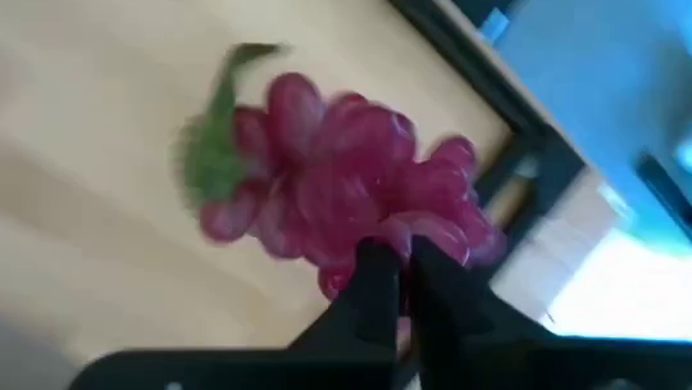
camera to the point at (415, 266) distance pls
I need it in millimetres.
approx. 88 mm
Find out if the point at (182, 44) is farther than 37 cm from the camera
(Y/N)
N
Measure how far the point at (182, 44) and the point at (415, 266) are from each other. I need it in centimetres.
approx. 25.2 cm
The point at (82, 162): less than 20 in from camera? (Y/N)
Y
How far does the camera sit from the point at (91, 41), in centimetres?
approx. 25.9 cm
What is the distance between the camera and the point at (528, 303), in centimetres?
approx. 41.5 cm
